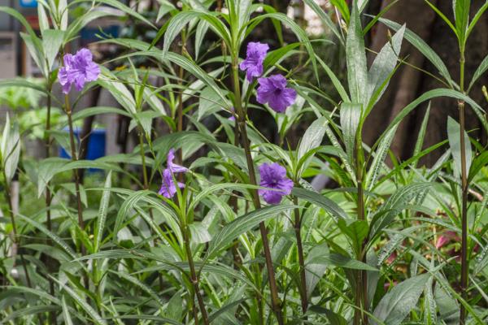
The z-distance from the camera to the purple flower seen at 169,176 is 1.47 m.
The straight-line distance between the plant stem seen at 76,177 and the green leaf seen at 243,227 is 0.62 m.
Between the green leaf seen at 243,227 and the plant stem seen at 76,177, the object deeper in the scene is the plant stem.
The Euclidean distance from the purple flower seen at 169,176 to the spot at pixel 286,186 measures 0.17 m.
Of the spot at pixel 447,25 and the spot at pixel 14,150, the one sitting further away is the spot at pixel 447,25.
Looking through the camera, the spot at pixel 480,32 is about 2.74 m away.
